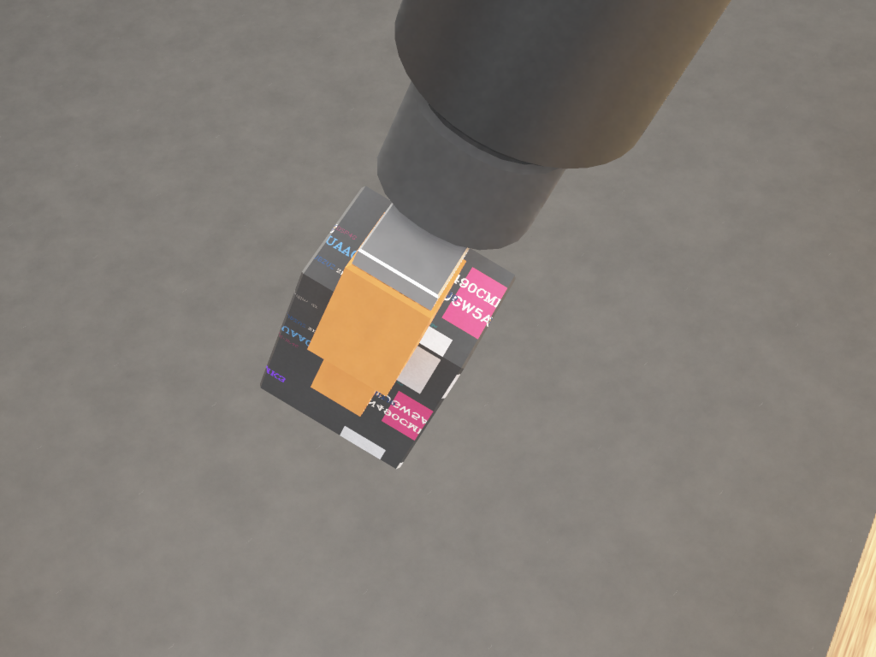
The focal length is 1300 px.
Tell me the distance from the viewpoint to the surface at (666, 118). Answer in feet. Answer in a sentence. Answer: That's 6.9 feet.
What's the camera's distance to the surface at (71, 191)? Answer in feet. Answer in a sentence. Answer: It's 6.6 feet away.
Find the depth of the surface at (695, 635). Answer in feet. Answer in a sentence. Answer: The surface at (695, 635) sits about 4.8 feet away.
